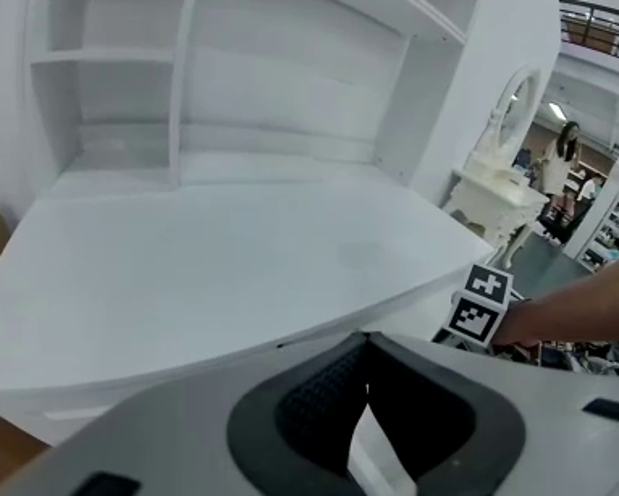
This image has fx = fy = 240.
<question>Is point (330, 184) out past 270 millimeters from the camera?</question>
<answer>yep</answer>
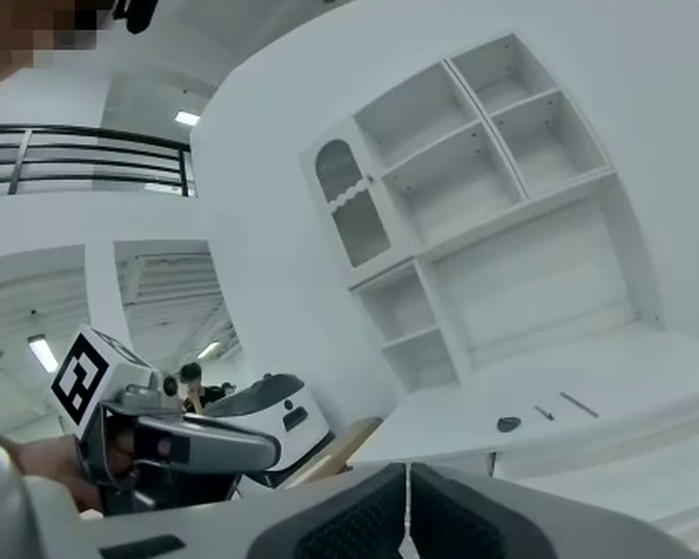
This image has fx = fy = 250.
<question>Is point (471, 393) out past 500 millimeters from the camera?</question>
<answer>yep</answer>
